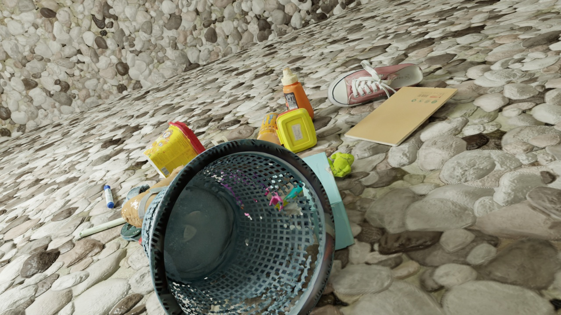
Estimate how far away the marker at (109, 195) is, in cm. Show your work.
Opposite edges: (106, 184), (111, 208)
Actual size across the line of sight ≈ 6.1 cm
Apparent size = √((111 - 106)² + (208 - 184)²) = 25 px
Focal length ≈ 400 px
Depth = focal length × actual size / apparent size = 400 × 6.1 / 25 = 97.6 cm
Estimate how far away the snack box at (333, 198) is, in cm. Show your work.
Opposite edges: (313, 154), (347, 247)
Actual size across the line of sight ≈ 15.0 cm
Apparent size = √((347 - 313)² + (247 - 154)²) = 99 px
Depth = focal length × actual size / apparent size = 400 × 15.0 / 99 = 60.6 cm
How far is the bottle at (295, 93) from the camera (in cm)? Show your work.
Opposite edges: (287, 67), (312, 119)
Actual size across the line of sight ≈ 14.6 cm
Apparent size = √((312 - 287)² + (119 - 67)²) = 58 px
Depth = focal length × actual size / apparent size = 400 × 14.6 / 58 = 100.7 cm
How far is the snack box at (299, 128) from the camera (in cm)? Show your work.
Opposite edges: (288, 110), (302, 151)
Actual size across the line of sight ≈ 9.7 cm
Apparent size = √((302 - 288)² + (151 - 110)²) = 43 px
Depth = focal length × actual size / apparent size = 400 × 9.7 / 43 = 90.2 cm
